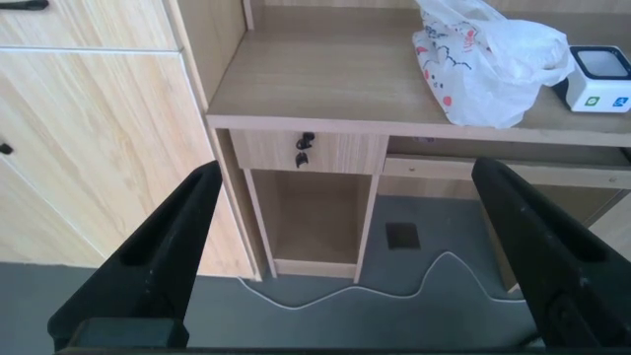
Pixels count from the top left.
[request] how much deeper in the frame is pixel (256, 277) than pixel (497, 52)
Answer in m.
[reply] Estimated 0.571 meters.
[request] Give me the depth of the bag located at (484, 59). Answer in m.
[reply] It's 0.446 meters away.
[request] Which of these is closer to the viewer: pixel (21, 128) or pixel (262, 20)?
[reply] Pixel (21, 128) is nearer the lens.
